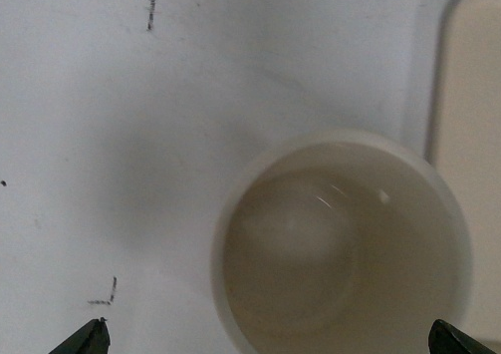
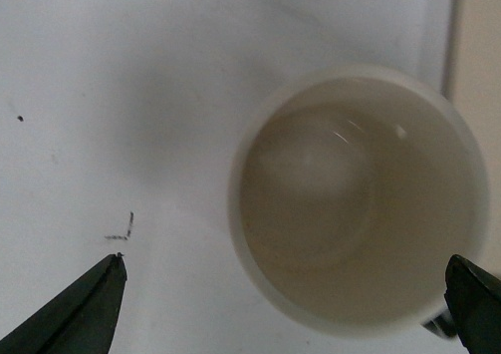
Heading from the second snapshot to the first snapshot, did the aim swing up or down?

Up.

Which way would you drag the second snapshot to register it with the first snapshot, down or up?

Down.

